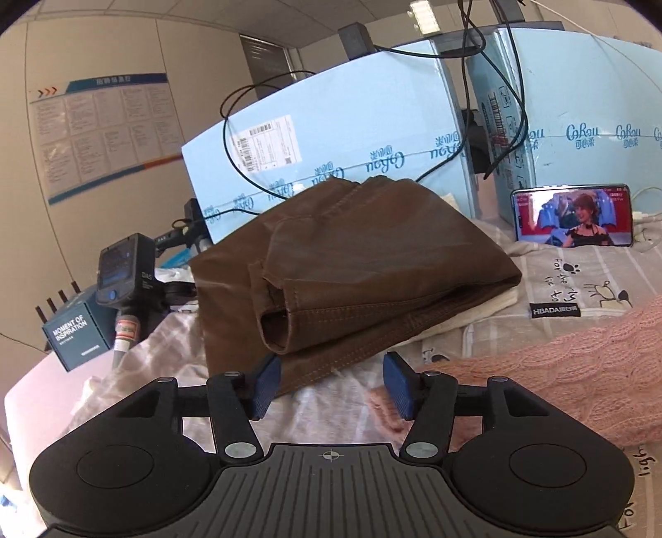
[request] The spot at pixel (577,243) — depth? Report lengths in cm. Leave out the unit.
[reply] 26.4
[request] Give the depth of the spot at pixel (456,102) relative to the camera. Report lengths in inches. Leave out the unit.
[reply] 11.5
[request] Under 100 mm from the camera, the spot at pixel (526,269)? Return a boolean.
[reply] false
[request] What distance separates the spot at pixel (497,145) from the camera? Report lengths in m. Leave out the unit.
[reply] 0.368
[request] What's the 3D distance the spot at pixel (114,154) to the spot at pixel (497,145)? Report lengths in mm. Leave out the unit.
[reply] 2018
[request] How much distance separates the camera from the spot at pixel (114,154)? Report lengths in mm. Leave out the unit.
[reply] 1440
